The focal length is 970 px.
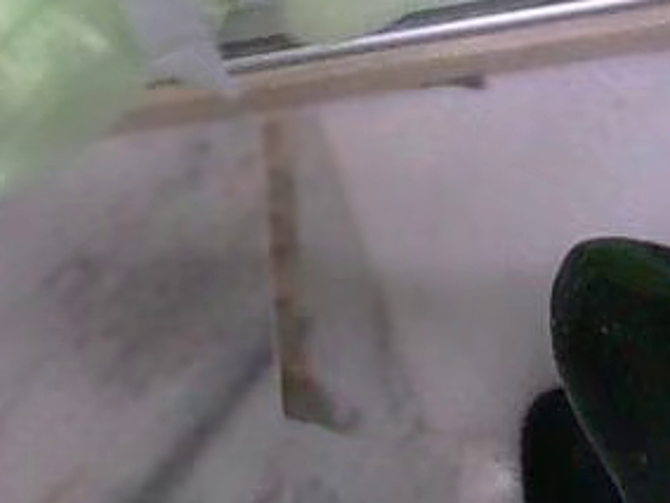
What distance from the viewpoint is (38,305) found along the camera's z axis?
0.678 meters

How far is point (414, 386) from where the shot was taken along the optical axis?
0.668m

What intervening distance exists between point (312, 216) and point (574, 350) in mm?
567

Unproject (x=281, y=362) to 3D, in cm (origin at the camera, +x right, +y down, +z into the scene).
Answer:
(-3.8, 7.5, 66.2)

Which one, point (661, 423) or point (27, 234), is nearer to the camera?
point (661, 423)

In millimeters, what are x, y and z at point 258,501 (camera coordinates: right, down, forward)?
(-52, 166, 645)

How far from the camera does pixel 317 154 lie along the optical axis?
0.665 meters

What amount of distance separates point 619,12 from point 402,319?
0.789 feet

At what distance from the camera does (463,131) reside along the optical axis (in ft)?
2.139

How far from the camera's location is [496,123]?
650mm

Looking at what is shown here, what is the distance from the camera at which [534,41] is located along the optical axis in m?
0.564

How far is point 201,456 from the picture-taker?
64.5cm

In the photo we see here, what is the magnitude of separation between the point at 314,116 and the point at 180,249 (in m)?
0.133

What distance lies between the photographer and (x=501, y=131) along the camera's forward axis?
0.650m

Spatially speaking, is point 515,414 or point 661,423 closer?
point 661,423

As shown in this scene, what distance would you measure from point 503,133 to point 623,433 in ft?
1.862

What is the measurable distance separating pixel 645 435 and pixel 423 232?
1.875ft

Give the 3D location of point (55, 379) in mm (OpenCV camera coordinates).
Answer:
(-194, 89, 652)

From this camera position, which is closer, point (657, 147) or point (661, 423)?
point (661, 423)

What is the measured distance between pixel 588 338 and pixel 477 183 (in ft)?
1.839

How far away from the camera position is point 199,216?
0.675 meters
